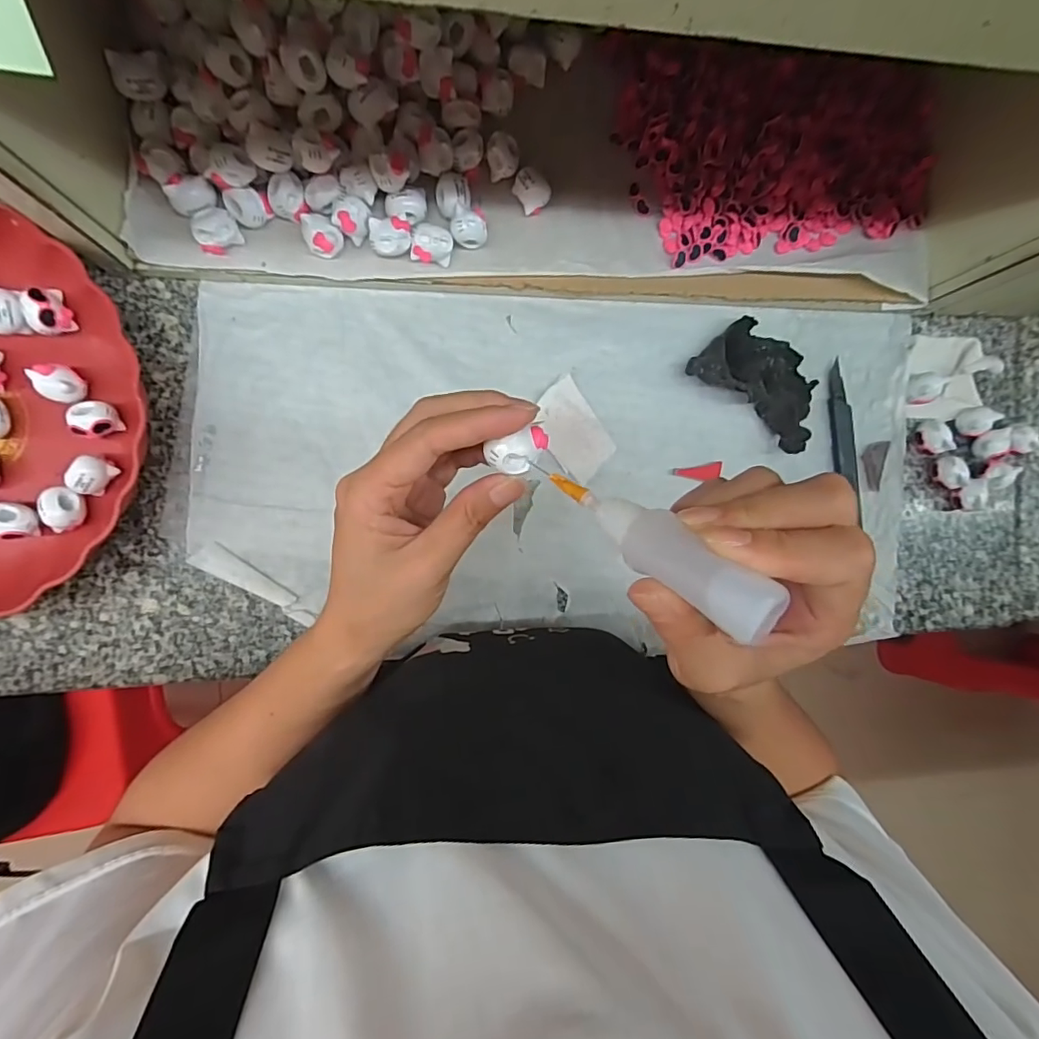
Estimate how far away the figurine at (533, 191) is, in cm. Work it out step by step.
Edge pixels: (519, 169), (542, 209)
True span: about 3.0 cm
Apparent span = sqrt((542 - 519)^2 + (209 - 169)^2) = 46 px
Focal length: about 530 px
Distance from the camera = focal length * true span / apparent span = 530 * 3.0 / 46 = 34.6 cm
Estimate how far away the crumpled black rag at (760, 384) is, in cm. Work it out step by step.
Edge pixels: (691, 357), (805, 448)
True span: about 10.5 cm
Apparent span = sqrt((805 - 691)^2 + (448 - 357)^2) = 146 px
Distance from the camera = focal length * true span / apparent span = 530 * 10.5 / 146 = 38.1 cm
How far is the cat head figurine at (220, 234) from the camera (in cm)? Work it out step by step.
Edge pixels: (201, 209), (225, 254)
True span: about 3.1 cm
Apparent span = sqrt((225 - 201)^2 + (254 - 209)^2) = 51 px
Distance from the camera = focal length * true span / apparent span = 530 * 3.1 / 51 = 32.2 cm
